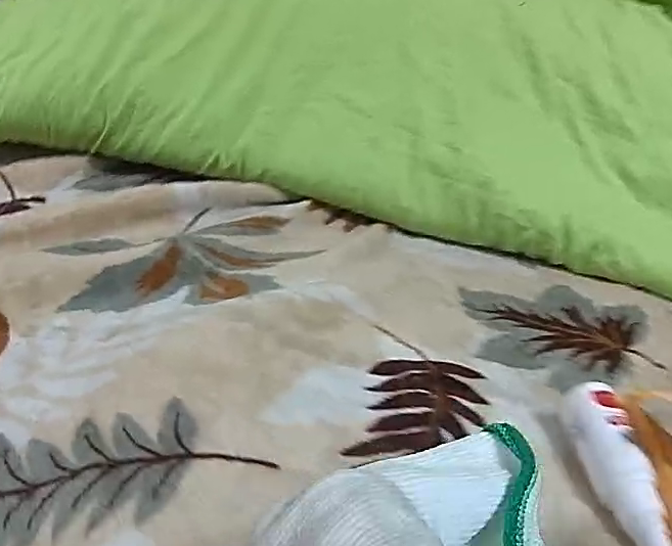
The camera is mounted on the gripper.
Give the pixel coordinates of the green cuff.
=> 517,527
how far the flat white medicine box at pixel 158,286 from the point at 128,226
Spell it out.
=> not in the image
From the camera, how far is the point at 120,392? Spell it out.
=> twenty-six centimetres
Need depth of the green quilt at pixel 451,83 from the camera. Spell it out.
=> fifty centimetres
